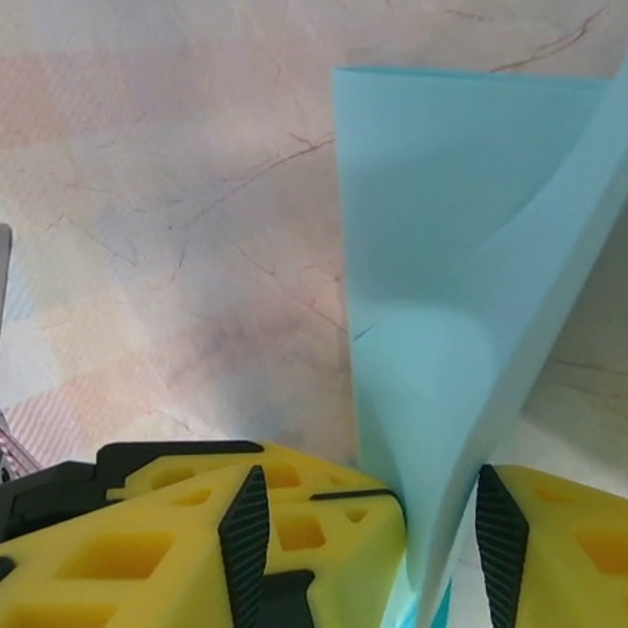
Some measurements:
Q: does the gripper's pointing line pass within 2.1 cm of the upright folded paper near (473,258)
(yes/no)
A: no
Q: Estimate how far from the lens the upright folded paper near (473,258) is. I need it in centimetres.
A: 10.1 cm
